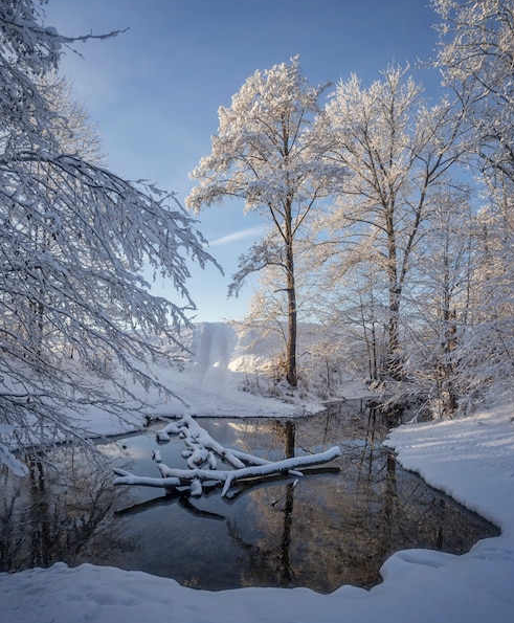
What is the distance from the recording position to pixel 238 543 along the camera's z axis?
4760 millimetres

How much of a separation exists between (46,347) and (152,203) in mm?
2557

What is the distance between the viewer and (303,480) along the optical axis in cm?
706

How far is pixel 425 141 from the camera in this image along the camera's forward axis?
13.4 meters

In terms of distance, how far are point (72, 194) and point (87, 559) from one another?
15.2ft

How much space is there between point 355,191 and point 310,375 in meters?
9.55

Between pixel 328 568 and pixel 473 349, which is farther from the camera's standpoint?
pixel 473 349

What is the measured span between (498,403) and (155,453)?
32.3ft

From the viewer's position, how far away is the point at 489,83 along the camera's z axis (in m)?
8.10

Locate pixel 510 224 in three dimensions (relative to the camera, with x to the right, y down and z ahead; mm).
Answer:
(5662, -1946, 7433)

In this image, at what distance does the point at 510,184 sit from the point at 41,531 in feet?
40.0

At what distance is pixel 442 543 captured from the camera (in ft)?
15.4

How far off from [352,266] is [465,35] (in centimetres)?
838

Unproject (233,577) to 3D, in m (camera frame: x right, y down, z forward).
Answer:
(-0.29, 3.27, 4.04)

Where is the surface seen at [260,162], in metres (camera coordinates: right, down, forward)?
(0.14, -7.04, 15.62)

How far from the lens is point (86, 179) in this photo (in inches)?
132

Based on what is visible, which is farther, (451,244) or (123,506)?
(451,244)

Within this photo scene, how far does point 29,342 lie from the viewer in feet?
12.6

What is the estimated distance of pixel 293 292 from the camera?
646 inches

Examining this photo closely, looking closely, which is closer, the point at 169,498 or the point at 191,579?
the point at 191,579

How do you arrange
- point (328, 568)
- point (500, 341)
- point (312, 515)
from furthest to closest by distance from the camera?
point (500, 341) > point (312, 515) > point (328, 568)

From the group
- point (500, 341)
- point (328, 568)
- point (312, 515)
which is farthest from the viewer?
point (500, 341)

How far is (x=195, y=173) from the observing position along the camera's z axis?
1555cm
